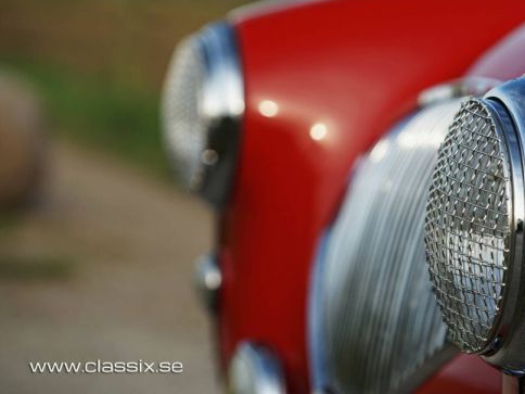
How long is the wire mesh grille cover near <471, 225> in actual size, in inches? Digits only. 7
The length of the second headlight near <204, 110> is what, in inches? Digits only. 8
From where this photo was taken, how far away is the second headlight near <204, 110>, in inches? Digits only. 70
